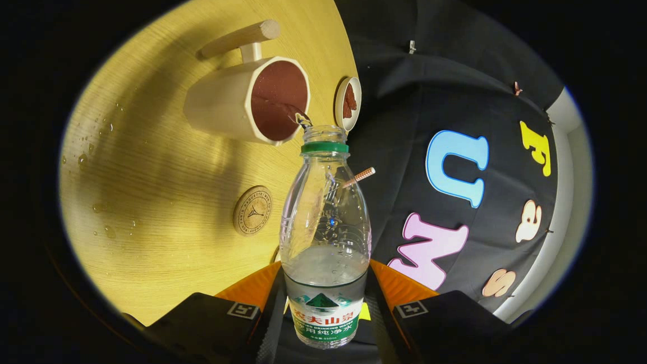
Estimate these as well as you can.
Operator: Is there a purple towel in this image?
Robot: no
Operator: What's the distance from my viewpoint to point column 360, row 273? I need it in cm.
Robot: 10.1
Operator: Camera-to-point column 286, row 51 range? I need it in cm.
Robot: 23.6
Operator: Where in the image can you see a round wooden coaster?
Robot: column 252, row 210
